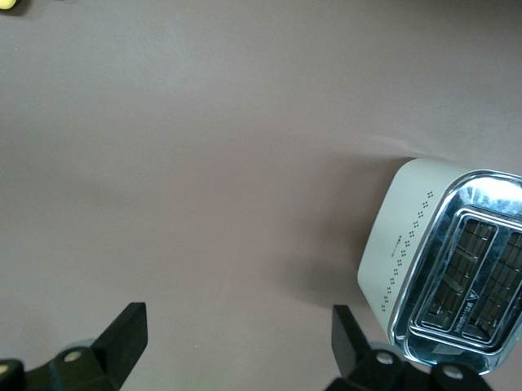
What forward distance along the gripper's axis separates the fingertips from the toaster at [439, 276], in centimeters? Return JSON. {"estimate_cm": 19.4}
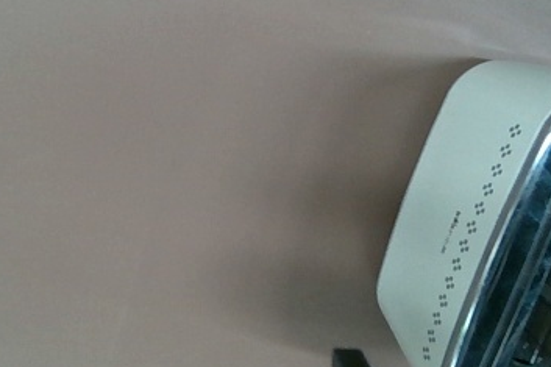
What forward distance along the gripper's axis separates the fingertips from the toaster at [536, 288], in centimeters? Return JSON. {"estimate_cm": 18.8}
